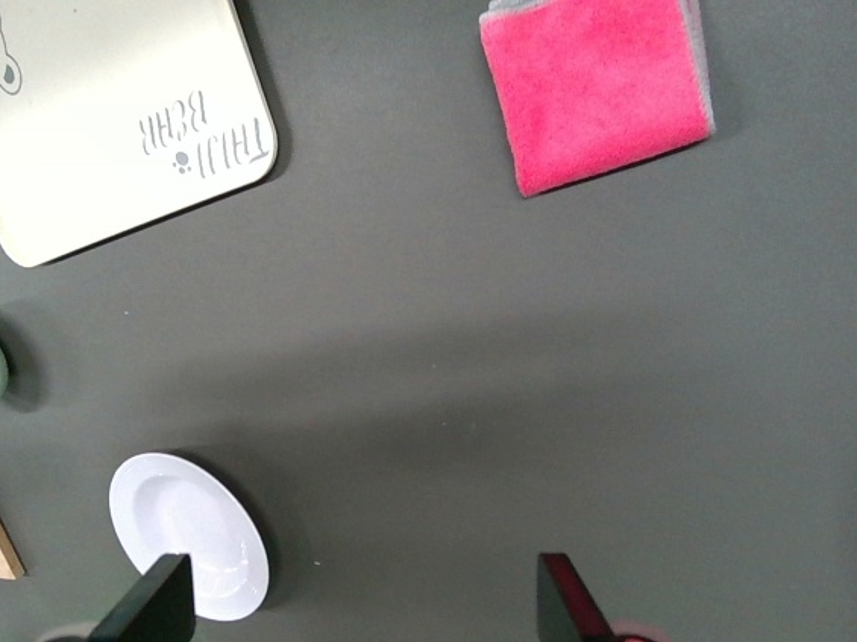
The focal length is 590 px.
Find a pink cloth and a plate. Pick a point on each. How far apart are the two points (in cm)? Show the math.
Pink cloth: at (602, 79), depth ≈ 35.4 cm
Plate: at (170, 507), depth ≈ 67.9 cm
Difference across the image ≈ 51.3 cm
Depth difference = 67.9 - 35.4 = 32.5 cm
Distance = √(difference across the image² + depth difference²) = √(51.3² + 32.5²) = 60.7 cm
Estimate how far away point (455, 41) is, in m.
0.395
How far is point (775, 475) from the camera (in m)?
0.414
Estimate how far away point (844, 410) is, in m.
0.382
